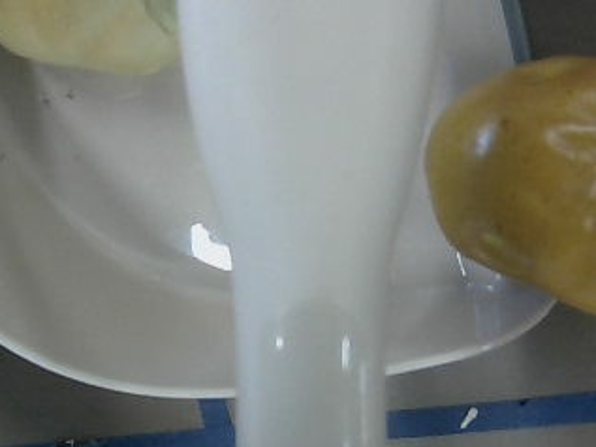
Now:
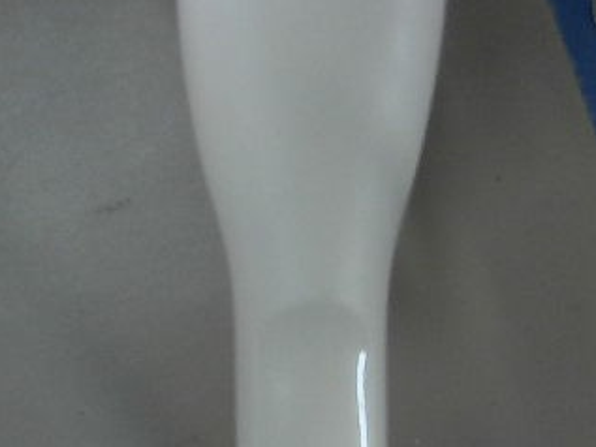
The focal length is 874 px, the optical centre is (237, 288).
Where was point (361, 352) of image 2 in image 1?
moved
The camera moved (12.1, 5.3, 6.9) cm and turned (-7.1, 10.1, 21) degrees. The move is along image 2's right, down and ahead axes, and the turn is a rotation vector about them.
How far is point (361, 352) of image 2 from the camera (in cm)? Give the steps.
Same point in image 1: it moved, so can't triangulate
Estimated depth ≈ 12.1 cm
